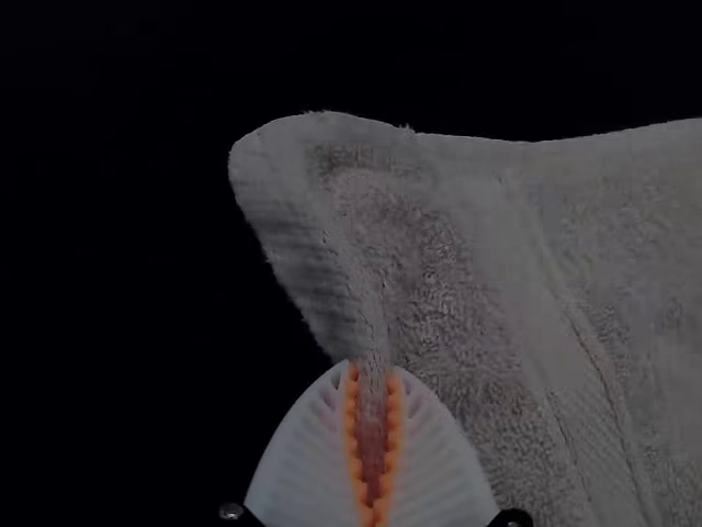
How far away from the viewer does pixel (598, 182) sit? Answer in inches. About 9.0 in from the camera.
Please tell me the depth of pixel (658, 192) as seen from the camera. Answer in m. 0.229 m from the camera.
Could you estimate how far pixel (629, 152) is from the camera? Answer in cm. Around 23.7 cm.
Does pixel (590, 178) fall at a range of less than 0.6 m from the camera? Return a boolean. True
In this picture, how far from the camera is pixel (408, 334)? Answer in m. Estimated at 0.196 m.
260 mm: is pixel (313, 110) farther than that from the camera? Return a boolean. False
